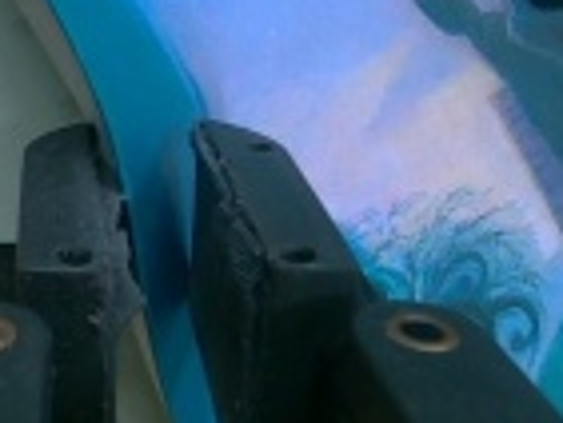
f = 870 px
Input: Identify whichever of point 429,197 and point 5,369 lies farther from the camera.
Output: point 429,197
Input: Depth estimate for point 133,217, please.
Output: 9.8 centimetres
Input: What is the distance between the camera and point 69,353?
Output: 7.7 centimetres
